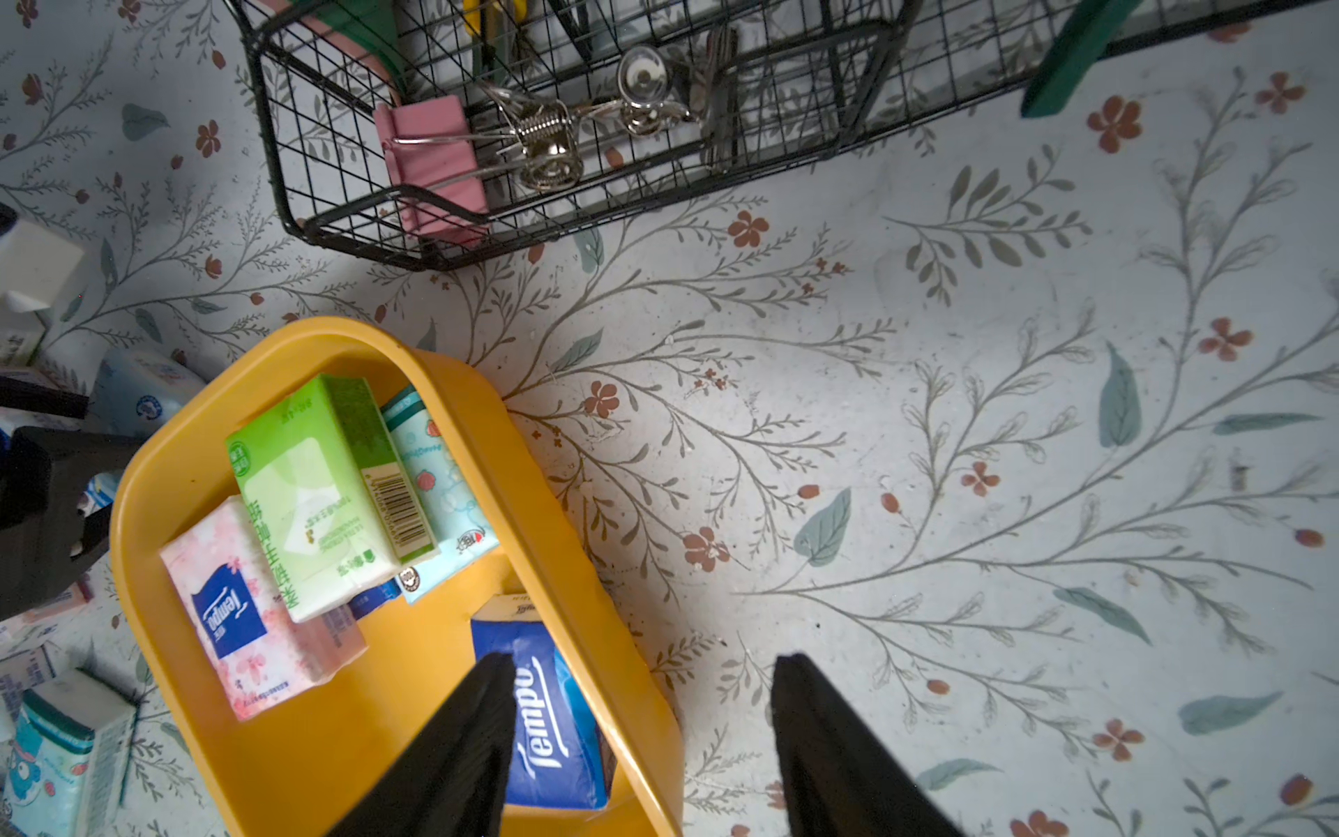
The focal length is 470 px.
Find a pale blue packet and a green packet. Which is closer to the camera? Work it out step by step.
Pale blue packet: at (462, 530), depth ≈ 19.9 cm
Green packet: at (328, 492), depth ≈ 17.2 cm
Compare the depths: 17.2 < 19.9
Closer to the camera: green packet
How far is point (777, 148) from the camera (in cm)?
19.2
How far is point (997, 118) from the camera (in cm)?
17.6
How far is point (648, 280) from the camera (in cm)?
20.8
